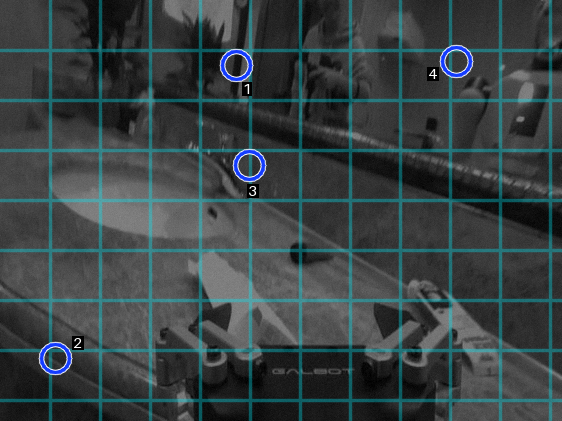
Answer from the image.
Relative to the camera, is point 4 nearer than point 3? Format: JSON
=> {"value": false}
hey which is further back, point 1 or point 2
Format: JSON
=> {"value": "point 1"}
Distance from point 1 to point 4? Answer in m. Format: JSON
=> {"value_m": 2.0}
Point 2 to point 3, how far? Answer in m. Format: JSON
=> {"value_m": 0.6}
